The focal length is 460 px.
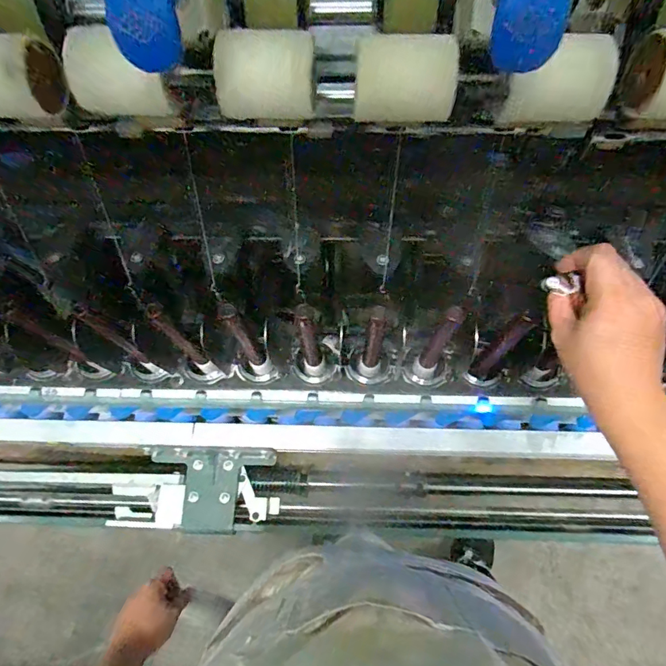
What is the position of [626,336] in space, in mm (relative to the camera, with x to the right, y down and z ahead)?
(198, 2, 311)

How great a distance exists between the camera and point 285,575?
48.3 centimetres

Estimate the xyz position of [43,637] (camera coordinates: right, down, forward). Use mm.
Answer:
(-803, 845, 1276)

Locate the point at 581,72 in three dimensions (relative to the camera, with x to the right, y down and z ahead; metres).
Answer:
(0.115, -0.121, 0.213)

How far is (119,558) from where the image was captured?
51.65 inches

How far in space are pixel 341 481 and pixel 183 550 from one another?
0.498 meters

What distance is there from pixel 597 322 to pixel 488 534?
1103 millimetres

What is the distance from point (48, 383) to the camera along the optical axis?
2.031ft

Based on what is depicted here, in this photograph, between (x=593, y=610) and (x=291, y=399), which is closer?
(x=291, y=399)

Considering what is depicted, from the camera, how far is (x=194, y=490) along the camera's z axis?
36.89 inches

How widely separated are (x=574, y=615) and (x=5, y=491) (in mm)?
1527

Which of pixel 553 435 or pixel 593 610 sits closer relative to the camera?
pixel 553 435

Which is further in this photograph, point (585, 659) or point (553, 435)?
point (585, 659)

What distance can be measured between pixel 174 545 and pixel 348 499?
1.706ft

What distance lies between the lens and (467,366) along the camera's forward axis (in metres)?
0.586

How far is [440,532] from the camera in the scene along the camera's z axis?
1.267 m

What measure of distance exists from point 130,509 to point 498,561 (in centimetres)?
94.4

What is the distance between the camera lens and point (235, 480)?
0.948 metres

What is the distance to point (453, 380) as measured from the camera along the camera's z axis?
592 mm

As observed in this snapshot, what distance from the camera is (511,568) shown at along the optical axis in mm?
1227

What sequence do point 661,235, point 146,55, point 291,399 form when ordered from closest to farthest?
point 146,55
point 661,235
point 291,399

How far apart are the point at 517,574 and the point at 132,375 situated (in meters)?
1.145

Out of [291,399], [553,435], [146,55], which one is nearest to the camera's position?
[146,55]
